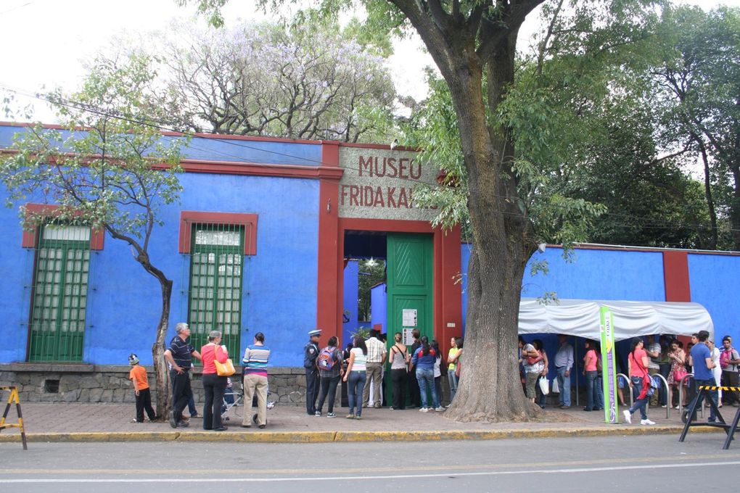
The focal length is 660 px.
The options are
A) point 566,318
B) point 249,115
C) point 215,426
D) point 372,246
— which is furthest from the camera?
point 249,115

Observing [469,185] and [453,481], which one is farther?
[469,185]

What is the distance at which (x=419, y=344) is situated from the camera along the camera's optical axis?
46.3 feet

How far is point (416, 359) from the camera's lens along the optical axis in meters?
13.8

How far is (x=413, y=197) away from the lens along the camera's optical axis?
1448 centimetres

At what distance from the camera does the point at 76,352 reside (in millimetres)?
13656

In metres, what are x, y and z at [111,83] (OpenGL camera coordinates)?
(-4.60, 2.90, -11.66)

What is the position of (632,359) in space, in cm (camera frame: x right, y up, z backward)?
(498, -214, -1245)

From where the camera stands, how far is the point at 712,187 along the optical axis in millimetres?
23984

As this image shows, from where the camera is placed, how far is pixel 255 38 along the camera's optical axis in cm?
2725

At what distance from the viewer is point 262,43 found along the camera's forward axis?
27.2 m

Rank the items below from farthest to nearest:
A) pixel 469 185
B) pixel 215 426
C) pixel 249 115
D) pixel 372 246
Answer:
pixel 249 115, pixel 372 246, pixel 469 185, pixel 215 426

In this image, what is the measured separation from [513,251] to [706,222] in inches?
607

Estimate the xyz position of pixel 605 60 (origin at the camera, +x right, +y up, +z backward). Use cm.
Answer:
(514, 406, -1430)

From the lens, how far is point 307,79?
27.2m

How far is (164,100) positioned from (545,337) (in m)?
17.4

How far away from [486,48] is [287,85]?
636 inches

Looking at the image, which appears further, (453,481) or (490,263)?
(490,263)

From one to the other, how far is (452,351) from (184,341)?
583 cm

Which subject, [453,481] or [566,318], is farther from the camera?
[566,318]

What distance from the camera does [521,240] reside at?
507 inches

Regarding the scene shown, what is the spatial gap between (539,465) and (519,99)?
703 cm

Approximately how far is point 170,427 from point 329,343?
3.17 metres
